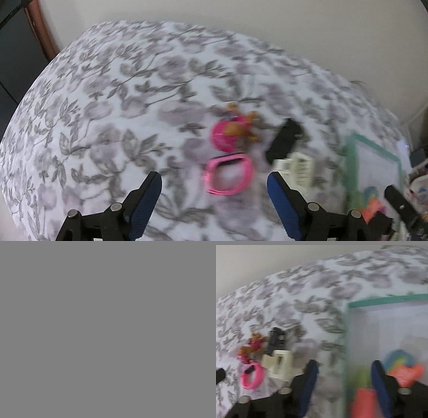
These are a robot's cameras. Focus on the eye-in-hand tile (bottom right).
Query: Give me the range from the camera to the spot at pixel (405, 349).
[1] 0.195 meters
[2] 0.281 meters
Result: 1
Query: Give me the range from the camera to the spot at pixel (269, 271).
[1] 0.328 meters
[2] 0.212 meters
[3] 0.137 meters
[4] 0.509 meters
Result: 4
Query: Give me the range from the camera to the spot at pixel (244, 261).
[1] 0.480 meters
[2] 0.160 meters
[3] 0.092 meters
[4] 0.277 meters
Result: 1
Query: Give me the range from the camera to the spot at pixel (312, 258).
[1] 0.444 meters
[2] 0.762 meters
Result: 1
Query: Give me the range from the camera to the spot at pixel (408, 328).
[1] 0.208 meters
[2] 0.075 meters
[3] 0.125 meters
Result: 1
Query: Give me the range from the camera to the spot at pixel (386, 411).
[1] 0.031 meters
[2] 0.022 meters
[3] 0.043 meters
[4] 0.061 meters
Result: 4
